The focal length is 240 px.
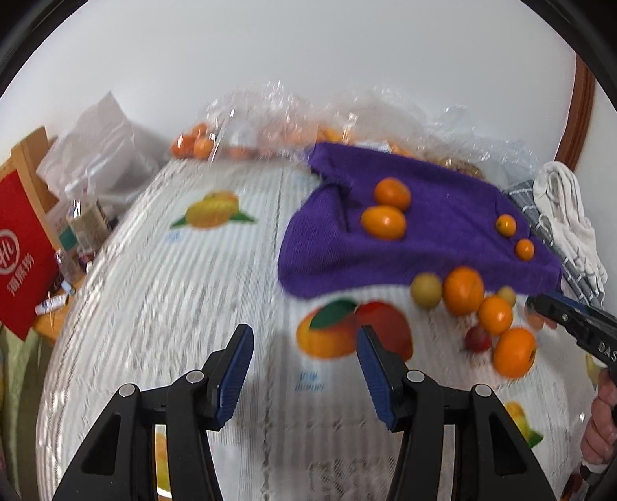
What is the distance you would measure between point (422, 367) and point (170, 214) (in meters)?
0.264

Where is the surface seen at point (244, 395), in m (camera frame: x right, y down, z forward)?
(-0.036, 0.082, 0.116)

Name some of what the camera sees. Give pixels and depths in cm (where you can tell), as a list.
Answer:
- red bag [18, 247]
- yellow-green fruit [426, 290]: 16.0 cm
- purple towel [419, 235]: 23.3 cm
- small red fruit [477, 338]: 13.9 cm
- fruit-printed tablecloth [171, 302]: 15.2 cm

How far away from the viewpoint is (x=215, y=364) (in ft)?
0.258

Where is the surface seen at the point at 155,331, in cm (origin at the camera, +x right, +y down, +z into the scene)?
(-10.4, 5.3, 13.4)

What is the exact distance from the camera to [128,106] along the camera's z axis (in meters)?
0.344

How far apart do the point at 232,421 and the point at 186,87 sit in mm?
516

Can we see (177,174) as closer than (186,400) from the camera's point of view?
No

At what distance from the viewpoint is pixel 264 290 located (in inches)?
6.71

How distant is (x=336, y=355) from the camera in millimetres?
141

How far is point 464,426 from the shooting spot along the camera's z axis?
0.157 ft

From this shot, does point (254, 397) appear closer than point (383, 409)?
No

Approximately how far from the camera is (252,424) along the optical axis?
0.342 ft

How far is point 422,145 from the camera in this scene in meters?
0.363

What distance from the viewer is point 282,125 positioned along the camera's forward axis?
31.1 centimetres

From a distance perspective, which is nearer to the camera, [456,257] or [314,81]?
[456,257]

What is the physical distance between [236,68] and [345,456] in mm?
526

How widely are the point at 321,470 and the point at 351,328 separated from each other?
0.313 feet
